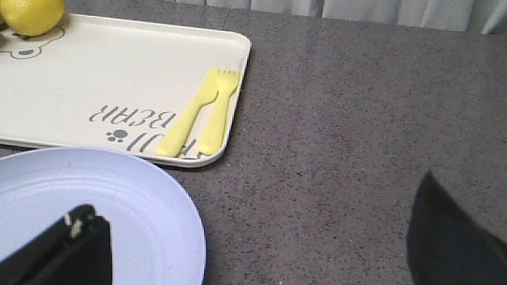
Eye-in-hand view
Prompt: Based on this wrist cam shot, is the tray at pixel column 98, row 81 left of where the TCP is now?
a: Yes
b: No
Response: a: Yes

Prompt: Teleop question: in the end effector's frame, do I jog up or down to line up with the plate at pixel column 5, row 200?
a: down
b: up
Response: a: down

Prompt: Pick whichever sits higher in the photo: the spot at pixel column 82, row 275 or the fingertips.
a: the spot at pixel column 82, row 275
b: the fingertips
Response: b: the fingertips

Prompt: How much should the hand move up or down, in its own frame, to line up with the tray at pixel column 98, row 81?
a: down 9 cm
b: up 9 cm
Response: a: down 9 cm

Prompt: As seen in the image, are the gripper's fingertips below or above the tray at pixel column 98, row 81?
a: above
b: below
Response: b: below

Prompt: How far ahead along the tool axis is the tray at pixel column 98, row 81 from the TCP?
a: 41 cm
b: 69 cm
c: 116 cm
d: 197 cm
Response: a: 41 cm

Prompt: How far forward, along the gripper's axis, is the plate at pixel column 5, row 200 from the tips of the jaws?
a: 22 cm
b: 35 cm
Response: a: 22 cm

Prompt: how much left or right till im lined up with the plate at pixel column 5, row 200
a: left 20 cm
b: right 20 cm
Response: a: left 20 cm

